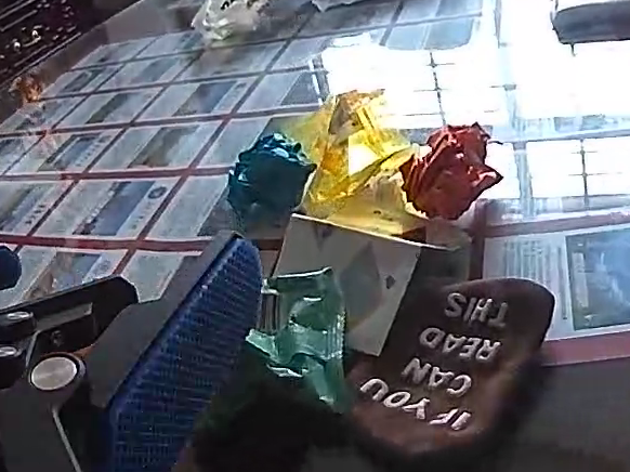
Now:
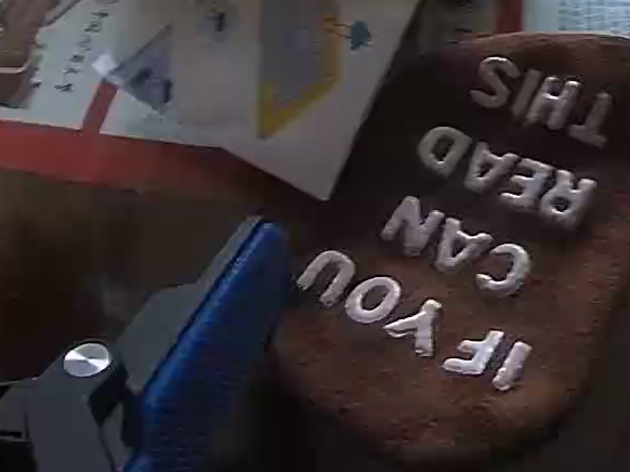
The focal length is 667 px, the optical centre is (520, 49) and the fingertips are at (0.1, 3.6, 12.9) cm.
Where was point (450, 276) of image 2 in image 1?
[434, 389]
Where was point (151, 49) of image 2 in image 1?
[285, 298]
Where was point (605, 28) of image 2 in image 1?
[526, 278]
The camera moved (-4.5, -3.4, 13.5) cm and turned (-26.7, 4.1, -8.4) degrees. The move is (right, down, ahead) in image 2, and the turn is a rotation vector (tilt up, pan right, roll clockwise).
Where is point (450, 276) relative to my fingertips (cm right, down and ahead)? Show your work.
Same point in image 1: (434, 389)
Lens distortion: too large to triangulate
Estimated depth ~ 11.0 cm
Right of the camera ~ -1.2 cm
Down from the camera ~ 3.9 cm
Offset = (right, down, depth) - fingertips = (-1.2, 3.9, 11.0) - (0.1, 3.6, 12.9) = (-1.3, 0.3, -1.9) cm
If I closed now, would that point be between the fingertips? yes
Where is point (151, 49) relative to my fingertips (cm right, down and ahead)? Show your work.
Same point in image 1: (285, 298)
Lens distortion: too large to triangulate
Estimated depth ~ 13.5 cm
Right of the camera ~ -8.4 cm
Down from the camera ~ 0.0 cm
Offset = (right, down, depth) - fingertips = (-8.4, 0.0, 13.5) - (0.1, 3.6, 12.9) = (-8.5, -3.6, 0.6) cm
If I closed now, would that point be between the fingertips? no
